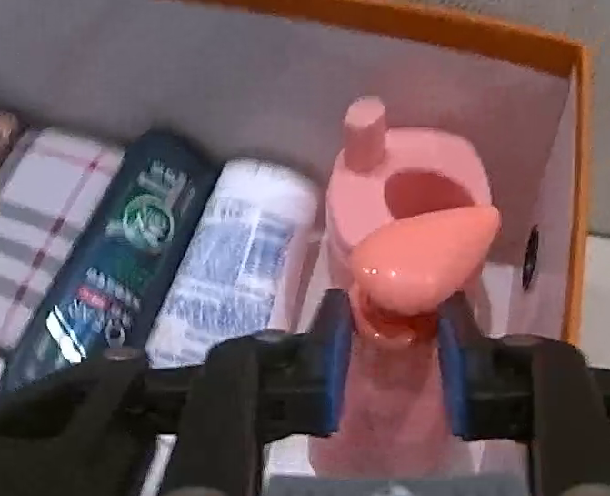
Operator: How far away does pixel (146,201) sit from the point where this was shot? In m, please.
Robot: 0.26 meters
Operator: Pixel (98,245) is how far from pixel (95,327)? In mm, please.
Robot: 32 millimeters
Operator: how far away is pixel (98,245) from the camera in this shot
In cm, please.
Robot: 25 centimeters
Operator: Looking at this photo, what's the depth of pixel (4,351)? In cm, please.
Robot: 26 centimeters
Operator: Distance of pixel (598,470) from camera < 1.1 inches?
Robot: Nope
